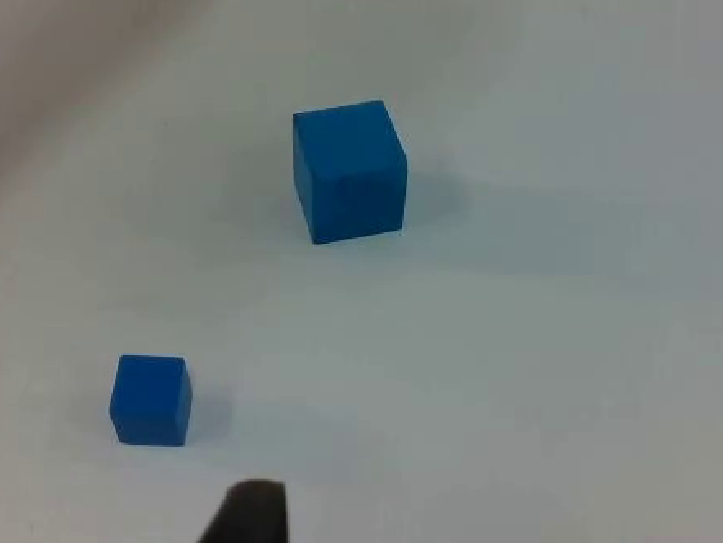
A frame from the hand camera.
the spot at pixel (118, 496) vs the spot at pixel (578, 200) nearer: the spot at pixel (118, 496)
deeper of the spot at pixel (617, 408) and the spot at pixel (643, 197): the spot at pixel (643, 197)
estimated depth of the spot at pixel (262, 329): 19 inches
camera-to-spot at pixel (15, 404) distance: 18 inches
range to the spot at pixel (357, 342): 19 inches
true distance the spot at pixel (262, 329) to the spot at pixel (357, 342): 2 inches
